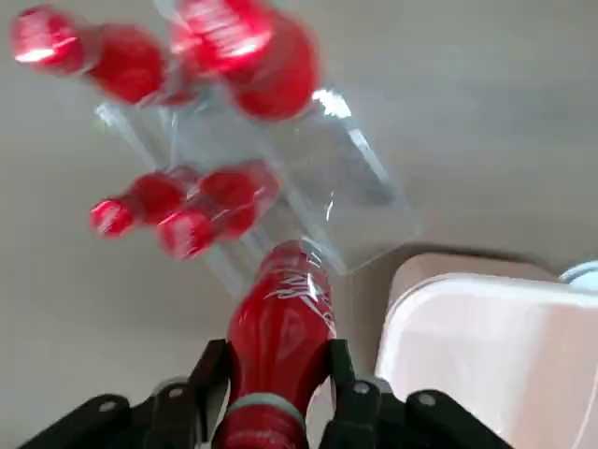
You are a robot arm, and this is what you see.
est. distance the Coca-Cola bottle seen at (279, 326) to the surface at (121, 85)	18.8 centimeters
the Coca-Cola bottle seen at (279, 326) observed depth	14.6 centimeters
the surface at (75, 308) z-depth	54.6 centimeters
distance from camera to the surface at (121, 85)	23.0 centimeters
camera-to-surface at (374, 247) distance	46.4 centimeters
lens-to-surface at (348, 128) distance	42.8 centimeters
